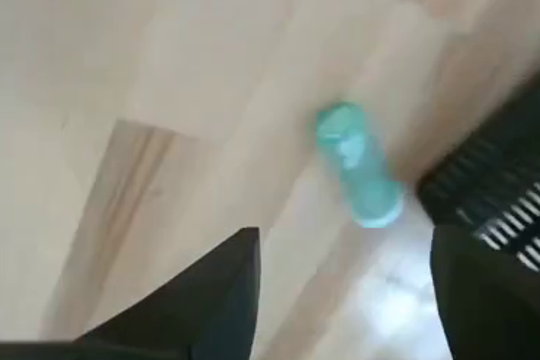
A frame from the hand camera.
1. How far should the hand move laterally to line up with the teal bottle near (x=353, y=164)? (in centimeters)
Right by 1.5 cm.
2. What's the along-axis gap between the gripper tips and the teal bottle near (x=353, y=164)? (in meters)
Approximately 0.115 m.
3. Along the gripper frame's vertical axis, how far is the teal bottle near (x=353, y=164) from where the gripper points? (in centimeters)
Down by 2.1 cm.
